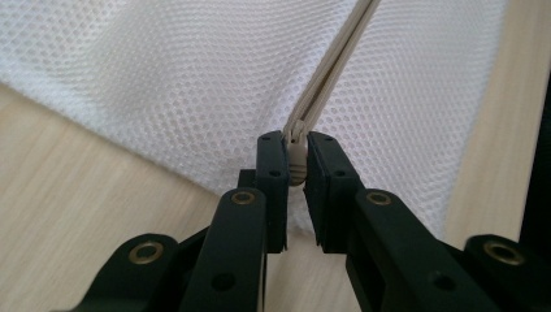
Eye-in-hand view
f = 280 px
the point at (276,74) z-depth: 14.7 centimeters
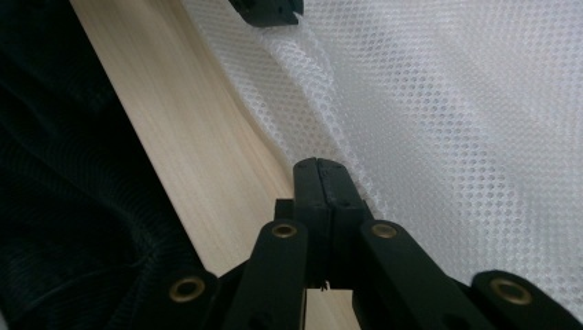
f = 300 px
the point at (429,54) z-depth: 16.2 centimeters
